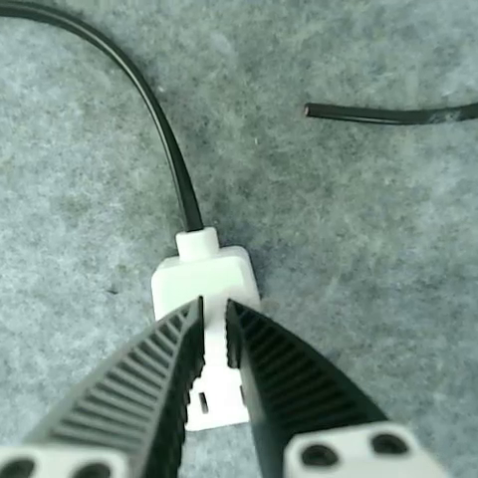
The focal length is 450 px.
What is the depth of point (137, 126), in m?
0.118
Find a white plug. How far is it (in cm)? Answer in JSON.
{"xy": [216, 273], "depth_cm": 11.8}
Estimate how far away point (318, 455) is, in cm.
7.1
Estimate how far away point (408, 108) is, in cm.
11.6
